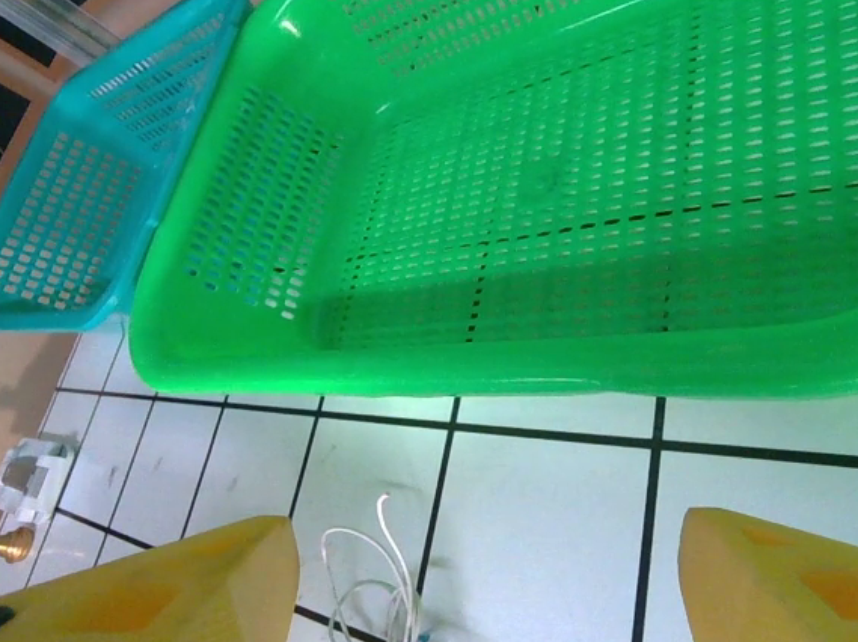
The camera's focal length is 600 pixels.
To line up with the tile seen at (x=530, y=588), the gripper should sidestep right.
In image terms, the vertical direction the green basket seen at (x=477, y=174) must move to reach the tile seen at (x=530, y=588) is down.
